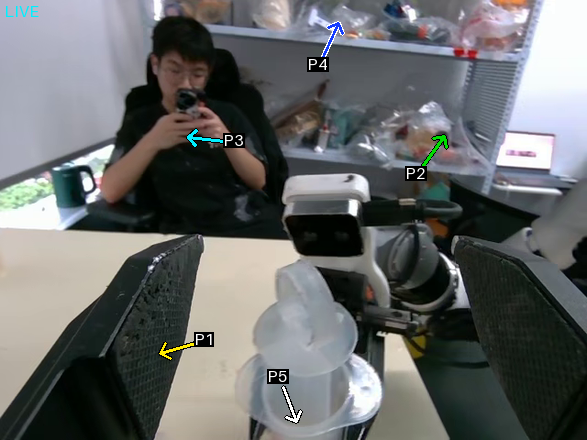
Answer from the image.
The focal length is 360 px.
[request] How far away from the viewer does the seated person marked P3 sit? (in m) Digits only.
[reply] 0.916
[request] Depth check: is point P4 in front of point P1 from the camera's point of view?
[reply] no
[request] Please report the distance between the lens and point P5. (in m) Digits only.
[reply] 0.160
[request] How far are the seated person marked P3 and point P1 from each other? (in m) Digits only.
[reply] 0.910
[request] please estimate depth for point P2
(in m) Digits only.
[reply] 1.485
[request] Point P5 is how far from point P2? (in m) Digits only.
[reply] 1.532
